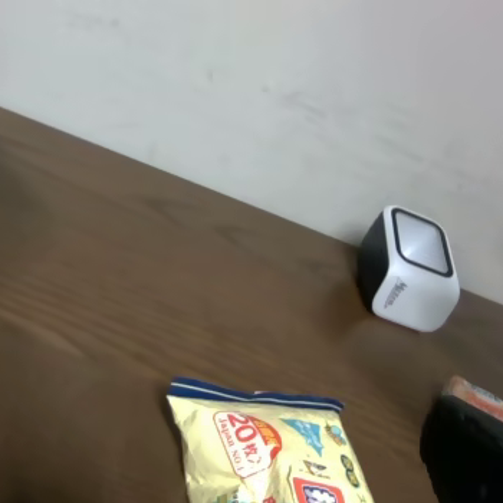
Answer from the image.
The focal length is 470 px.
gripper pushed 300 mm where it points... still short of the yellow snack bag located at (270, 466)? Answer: no
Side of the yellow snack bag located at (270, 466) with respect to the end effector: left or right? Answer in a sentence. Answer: Relative to my fingers, the yellow snack bag located at (270, 466) is on my right.
